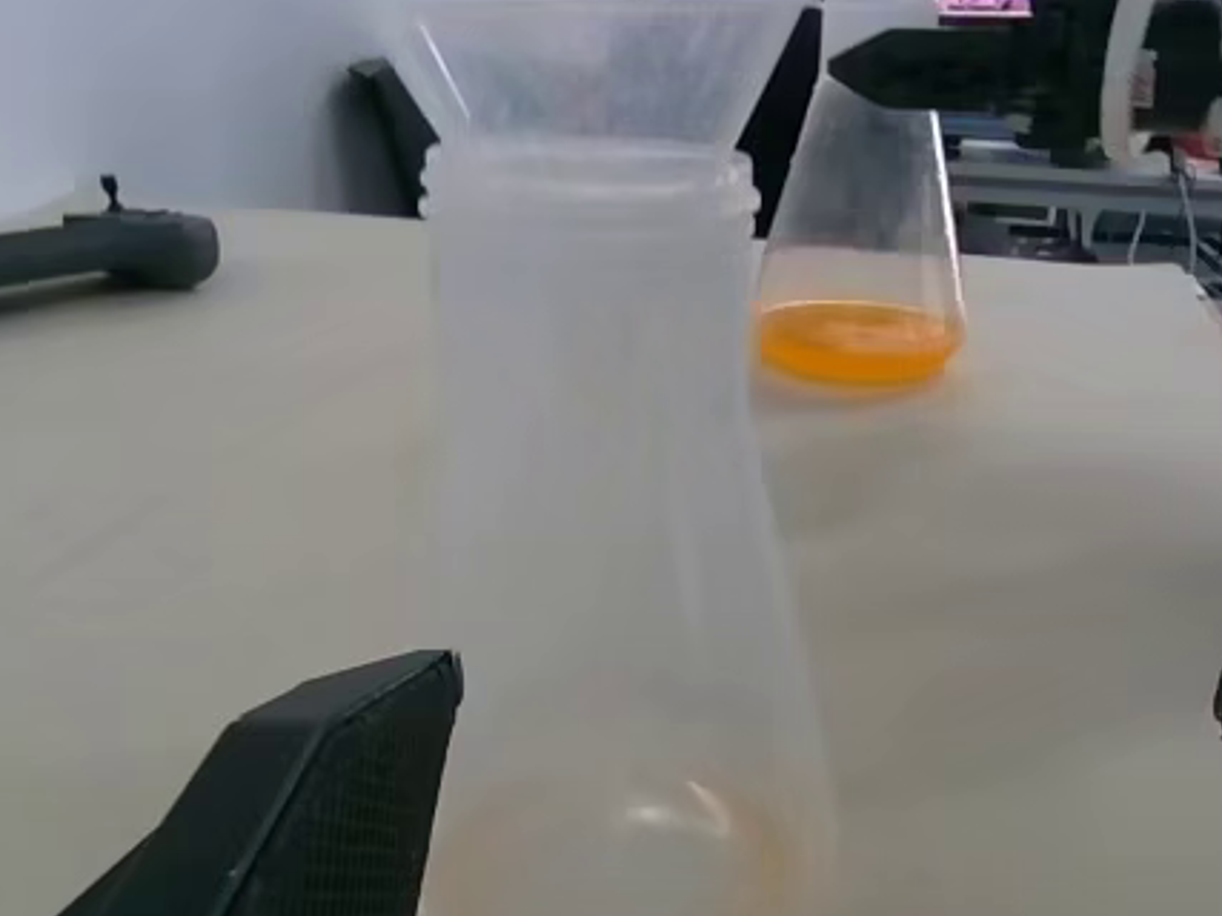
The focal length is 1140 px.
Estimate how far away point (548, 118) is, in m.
0.133
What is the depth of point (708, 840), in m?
0.232
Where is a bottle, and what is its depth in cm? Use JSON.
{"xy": [676, 900], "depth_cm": 21.7}
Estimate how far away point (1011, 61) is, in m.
0.387
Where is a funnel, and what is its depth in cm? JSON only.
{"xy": [668, 70], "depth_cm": 13.2}
